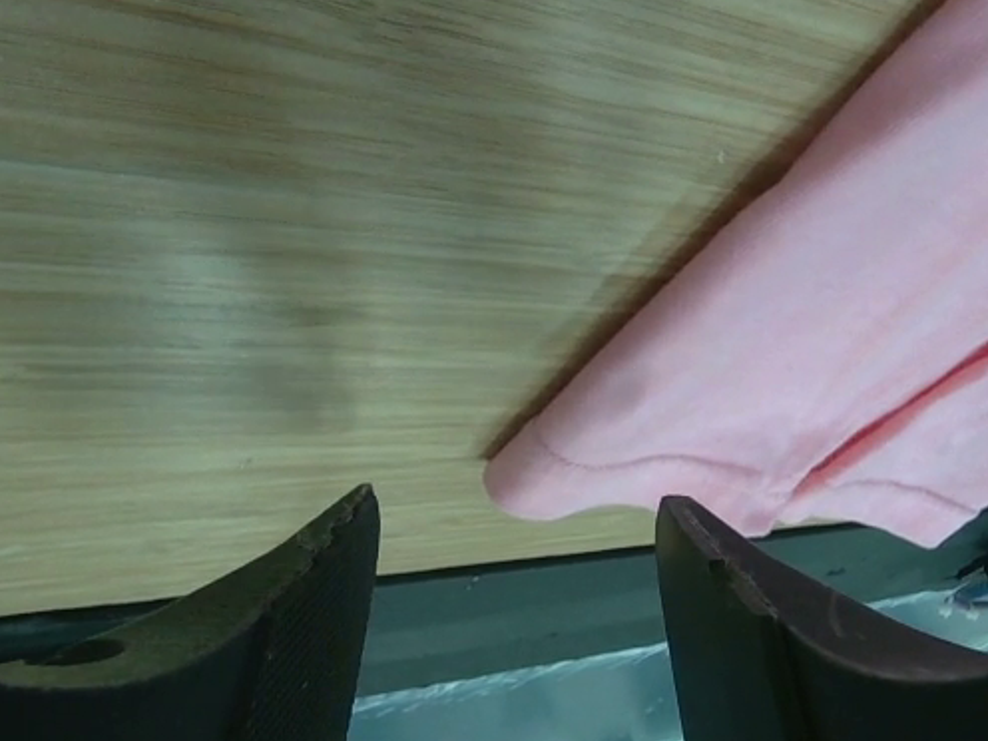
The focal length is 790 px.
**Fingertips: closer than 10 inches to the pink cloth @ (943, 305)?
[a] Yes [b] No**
[a] Yes

